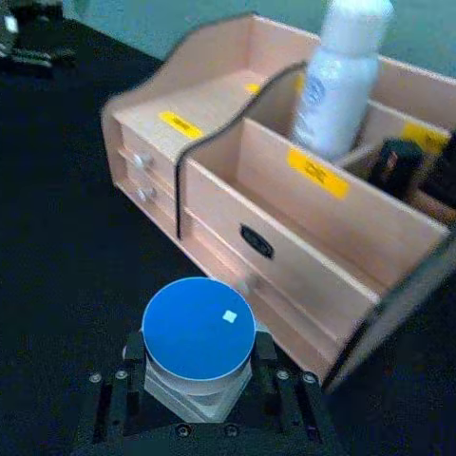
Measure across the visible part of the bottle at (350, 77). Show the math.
Physical span ≈ 4.1 cm
Edge pixels: (310, 63), (373, 85)
Apparent span = √((373 − 310)² + (85 − 63)²) = 67 px
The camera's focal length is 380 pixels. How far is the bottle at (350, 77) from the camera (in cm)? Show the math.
Distance from the camera = focal length × physical span ÷ apparent span = 380 × 4.1 ÷ 67 = 23.3 cm
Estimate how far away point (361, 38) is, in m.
0.21
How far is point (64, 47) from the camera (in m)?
0.70
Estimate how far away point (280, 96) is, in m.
0.30
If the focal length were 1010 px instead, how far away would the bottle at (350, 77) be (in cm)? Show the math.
Distance from the camera = focal length × physical span ÷ apparent span = 1010 × 4.1 ÷ 67 = 61.8 cm
